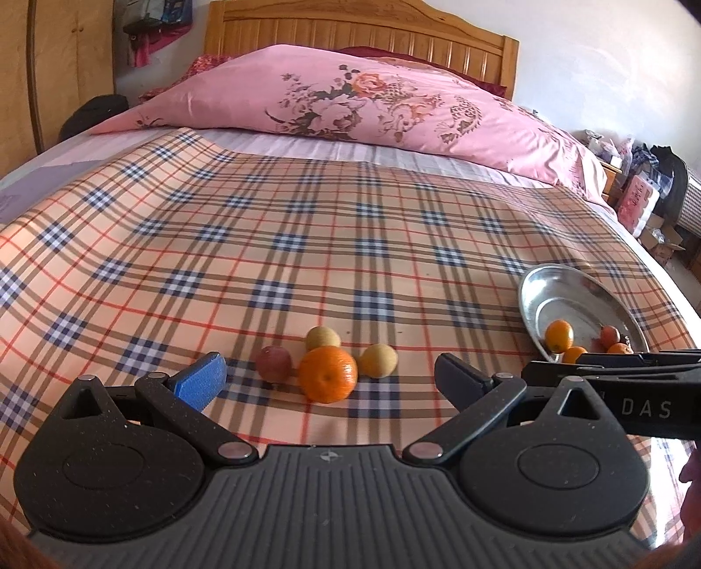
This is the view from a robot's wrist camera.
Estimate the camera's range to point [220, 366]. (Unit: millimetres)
135mm
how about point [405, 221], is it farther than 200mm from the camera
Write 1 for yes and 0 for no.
1
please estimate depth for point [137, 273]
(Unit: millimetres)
322mm
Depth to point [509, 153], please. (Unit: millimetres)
797mm
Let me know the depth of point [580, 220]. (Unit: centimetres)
50.8cm
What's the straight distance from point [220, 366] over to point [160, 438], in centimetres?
7.8cm
